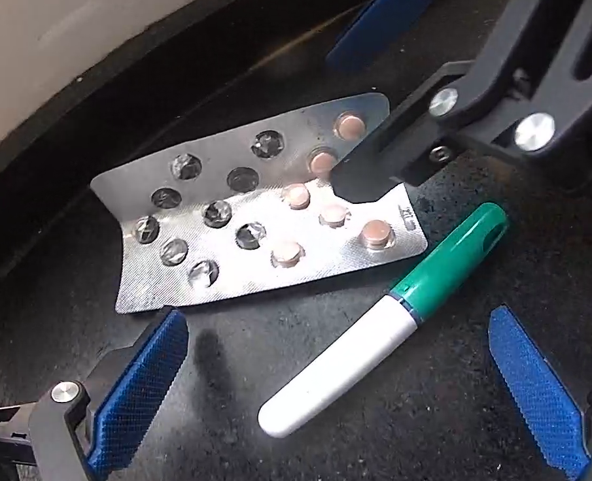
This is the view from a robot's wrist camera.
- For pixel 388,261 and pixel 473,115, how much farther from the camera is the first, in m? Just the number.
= 0.055
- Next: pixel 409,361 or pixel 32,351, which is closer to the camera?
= pixel 409,361
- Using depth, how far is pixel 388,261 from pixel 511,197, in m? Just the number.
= 0.053
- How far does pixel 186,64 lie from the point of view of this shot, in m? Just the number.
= 0.157
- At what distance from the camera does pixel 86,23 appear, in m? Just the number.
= 0.128
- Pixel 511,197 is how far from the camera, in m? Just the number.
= 0.131
